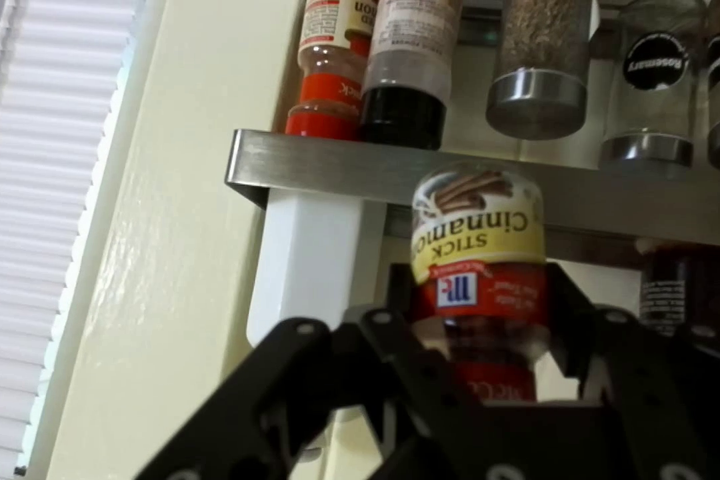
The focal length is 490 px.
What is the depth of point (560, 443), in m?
0.086
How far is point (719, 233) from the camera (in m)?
0.193
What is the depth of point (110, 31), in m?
0.411
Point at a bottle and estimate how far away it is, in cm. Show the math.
Location: (407, 75)
Edge pixels: (367, 65), (450, 75)
Apparent size = √((450 − 367)² + (75 − 65)²) = 84 px
Actual size ≈ 4.0 cm
Distance = focal length × actual size / apparent size = 490 × 4.0 / 84 = 23.3 cm
